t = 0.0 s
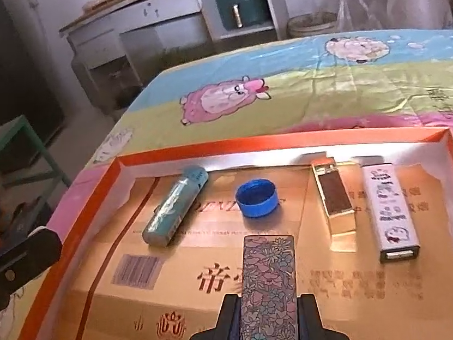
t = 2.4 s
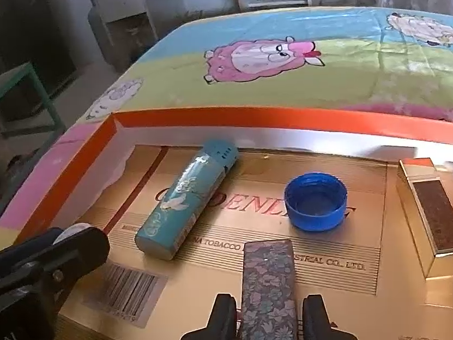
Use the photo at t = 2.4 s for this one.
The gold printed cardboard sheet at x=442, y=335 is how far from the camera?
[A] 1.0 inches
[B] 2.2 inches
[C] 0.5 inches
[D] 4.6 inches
[D]

